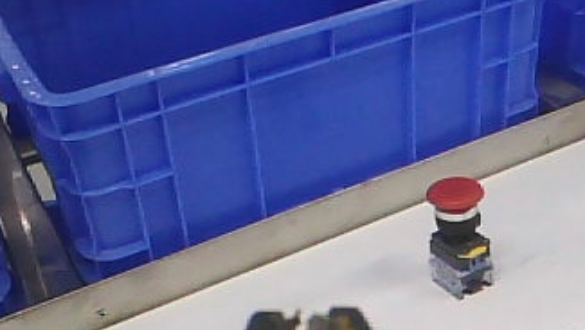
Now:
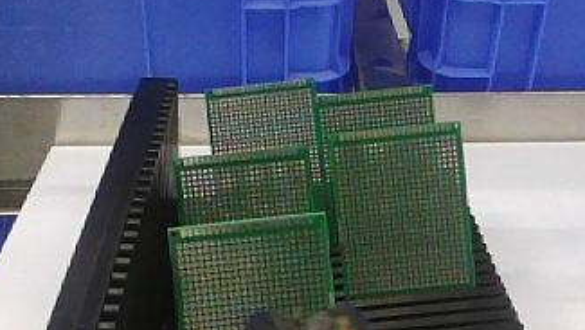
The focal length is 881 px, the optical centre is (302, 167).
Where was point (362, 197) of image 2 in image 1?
out of view
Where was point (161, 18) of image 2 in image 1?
out of view
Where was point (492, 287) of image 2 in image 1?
out of view
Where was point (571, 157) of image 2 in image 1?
[243, 294]
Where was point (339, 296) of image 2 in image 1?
out of view
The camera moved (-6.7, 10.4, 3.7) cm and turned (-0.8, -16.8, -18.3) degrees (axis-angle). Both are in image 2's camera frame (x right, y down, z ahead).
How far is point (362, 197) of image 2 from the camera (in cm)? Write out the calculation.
Same point in image 1: out of view, so can't triangulate
Depth by eye ≈ 39.8 cm
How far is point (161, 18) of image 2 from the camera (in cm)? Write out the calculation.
Same point in image 1: out of view, so can't triangulate
Depth by eye ≈ 57.9 cm
